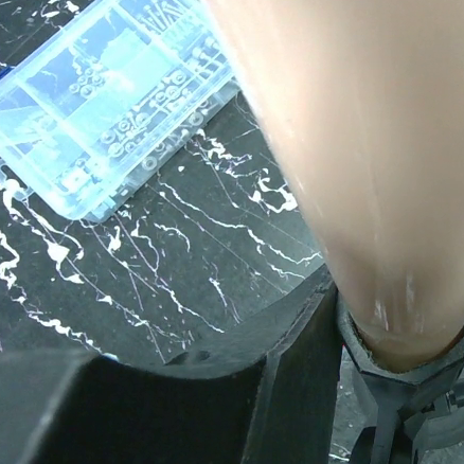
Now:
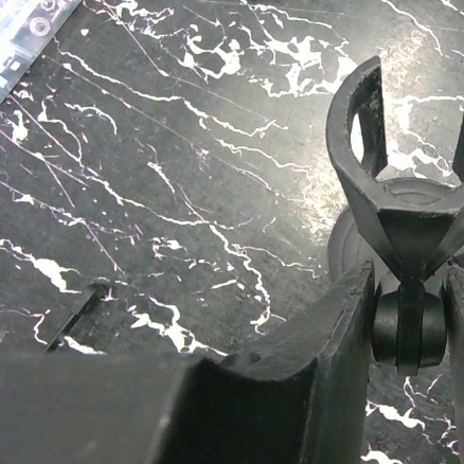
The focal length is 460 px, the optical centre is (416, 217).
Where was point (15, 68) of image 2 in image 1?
[124, 194]
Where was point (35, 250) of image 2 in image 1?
[103, 344]
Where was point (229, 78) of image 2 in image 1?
[287, 214]
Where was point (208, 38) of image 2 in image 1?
[275, 180]
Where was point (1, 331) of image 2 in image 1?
hidden
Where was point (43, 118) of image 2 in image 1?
[135, 233]
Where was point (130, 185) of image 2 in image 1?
[191, 296]
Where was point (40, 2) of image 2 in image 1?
[154, 146]
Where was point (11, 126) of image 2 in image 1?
[109, 238]
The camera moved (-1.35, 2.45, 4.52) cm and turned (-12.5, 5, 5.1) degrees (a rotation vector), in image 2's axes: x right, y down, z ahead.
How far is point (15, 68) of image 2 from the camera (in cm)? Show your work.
In image 1: (124, 194)
Lens distortion: too large to triangulate
Depth by eye ≈ 30.6 cm
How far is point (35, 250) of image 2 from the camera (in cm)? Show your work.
In image 1: (103, 344)
Lens distortion: too large to triangulate
Depth by eye ≈ 31.4 cm
